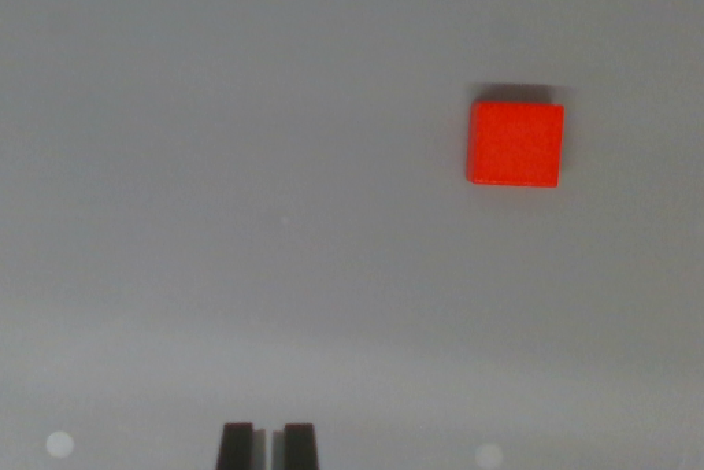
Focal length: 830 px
A grasp on the red block at (514, 134) requires a jaw opening of about 0.047 m.
